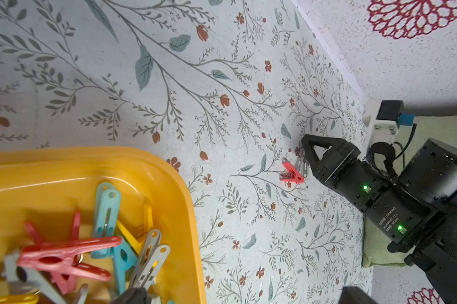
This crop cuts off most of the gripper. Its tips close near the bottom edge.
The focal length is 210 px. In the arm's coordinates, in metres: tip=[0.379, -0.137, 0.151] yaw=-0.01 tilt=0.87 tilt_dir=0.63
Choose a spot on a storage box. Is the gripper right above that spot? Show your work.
Storage box: at (55, 185)
Going straight down, the gripper lands at: (146, 239)
Gap right in the picture ≈ -0.059 m
Gap up in the picture ≈ 0.046 m
Picture right, in the arm's axes = (cos(yaw), sin(yaw)) = (cos(-0.01), sin(-0.01)) = (1.000, -0.010)
Picture up, in the arm's axes = (-sin(yaw), cos(yaw)) = (0.010, 1.000)
Move = gap right × picture right + gap up × picture up = -0.059 × (1.000, -0.010) + 0.046 × (0.010, 1.000) = (-0.059, 0.047) m
New position = tip + move = (0.379, -0.137) + (-0.059, 0.047) = (0.320, -0.090) m
Length of the move = √((-0.059)² + 0.047²) = 0.075 m
Lined up (within 0.02 m)? 0.075 ≥ 0.02, so no
